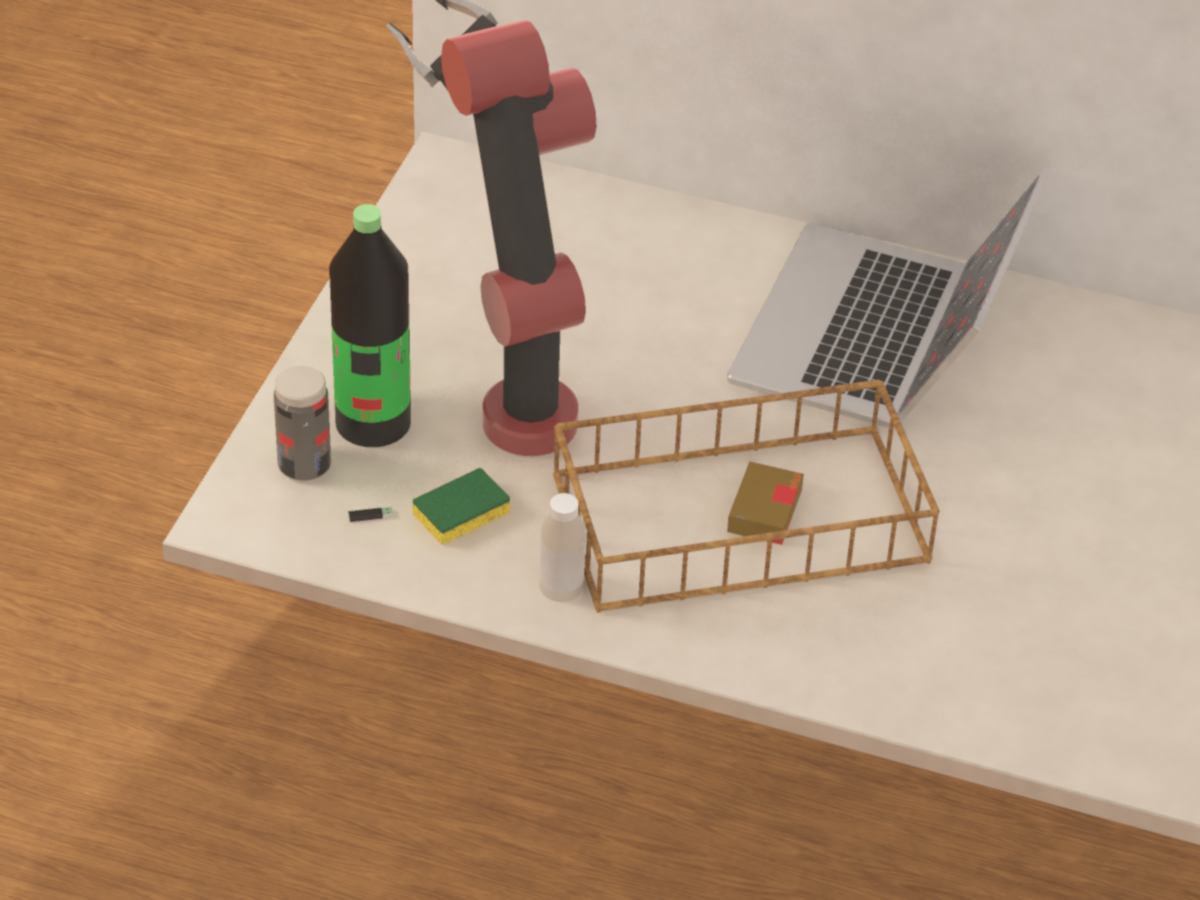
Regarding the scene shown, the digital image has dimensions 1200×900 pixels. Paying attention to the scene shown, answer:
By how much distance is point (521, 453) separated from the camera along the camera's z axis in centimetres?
338.4

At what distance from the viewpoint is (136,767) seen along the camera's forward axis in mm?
3841

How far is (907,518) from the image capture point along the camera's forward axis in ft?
10.58

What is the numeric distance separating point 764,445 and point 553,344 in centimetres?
28.3

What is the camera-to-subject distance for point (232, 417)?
432.4 centimetres

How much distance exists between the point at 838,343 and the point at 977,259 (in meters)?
0.20

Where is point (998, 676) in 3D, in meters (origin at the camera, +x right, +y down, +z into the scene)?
(0.428, 0.243, 3.169)

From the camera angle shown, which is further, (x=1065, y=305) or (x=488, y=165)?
(x=1065, y=305)

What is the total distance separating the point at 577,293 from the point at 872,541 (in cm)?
43.2

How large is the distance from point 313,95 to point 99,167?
38.7cm

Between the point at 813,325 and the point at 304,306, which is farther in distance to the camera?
the point at 304,306

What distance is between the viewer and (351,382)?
3.33 m

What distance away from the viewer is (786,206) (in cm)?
370.6

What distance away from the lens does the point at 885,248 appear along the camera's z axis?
3662 millimetres

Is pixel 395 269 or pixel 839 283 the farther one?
pixel 839 283

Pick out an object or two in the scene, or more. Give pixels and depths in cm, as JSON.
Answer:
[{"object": "bottle", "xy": [562, 550], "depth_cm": 317.1}, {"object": "jar", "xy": [302, 423], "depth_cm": 328.1}]

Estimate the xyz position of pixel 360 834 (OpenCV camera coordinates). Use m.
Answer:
(-0.306, 0.491, 3.773)

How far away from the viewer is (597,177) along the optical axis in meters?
3.76
